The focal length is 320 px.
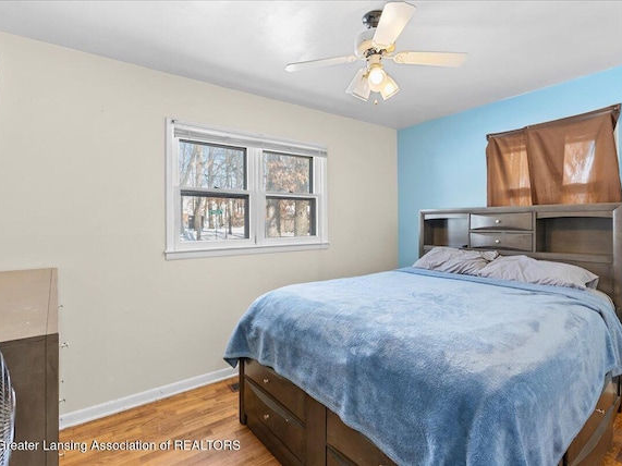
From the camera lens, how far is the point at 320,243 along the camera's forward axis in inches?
139

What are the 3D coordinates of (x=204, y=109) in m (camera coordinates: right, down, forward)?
(-0.93, -1.07, 2.79)

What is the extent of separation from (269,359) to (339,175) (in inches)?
93.4

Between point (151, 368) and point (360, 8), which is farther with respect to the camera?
point (151, 368)

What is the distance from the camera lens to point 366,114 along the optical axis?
3679mm

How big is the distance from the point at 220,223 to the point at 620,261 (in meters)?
3.14

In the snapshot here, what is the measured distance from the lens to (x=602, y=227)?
2.59 meters

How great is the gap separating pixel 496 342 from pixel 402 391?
43 centimetres

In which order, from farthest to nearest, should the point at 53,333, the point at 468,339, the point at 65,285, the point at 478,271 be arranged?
the point at 478,271 → the point at 65,285 → the point at 468,339 → the point at 53,333

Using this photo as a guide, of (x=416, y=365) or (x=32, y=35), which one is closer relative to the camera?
(x=416, y=365)

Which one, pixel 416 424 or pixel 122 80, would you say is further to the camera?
pixel 122 80

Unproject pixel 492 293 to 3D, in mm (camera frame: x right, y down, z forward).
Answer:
(1187, 394, 2110)

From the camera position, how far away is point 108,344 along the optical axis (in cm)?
237

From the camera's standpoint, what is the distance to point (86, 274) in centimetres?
229

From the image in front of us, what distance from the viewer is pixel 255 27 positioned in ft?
6.61

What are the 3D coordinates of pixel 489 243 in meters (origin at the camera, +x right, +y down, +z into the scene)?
(1.69, 0.10, 3.05)

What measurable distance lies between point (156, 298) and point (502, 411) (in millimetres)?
2422

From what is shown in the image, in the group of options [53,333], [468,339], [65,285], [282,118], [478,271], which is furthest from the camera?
[282,118]

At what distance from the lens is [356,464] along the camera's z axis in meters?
1.35

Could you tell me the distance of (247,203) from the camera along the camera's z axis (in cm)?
314

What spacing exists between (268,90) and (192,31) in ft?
3.29

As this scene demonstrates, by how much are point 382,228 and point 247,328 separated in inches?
99.7

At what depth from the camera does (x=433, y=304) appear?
6.05 feet
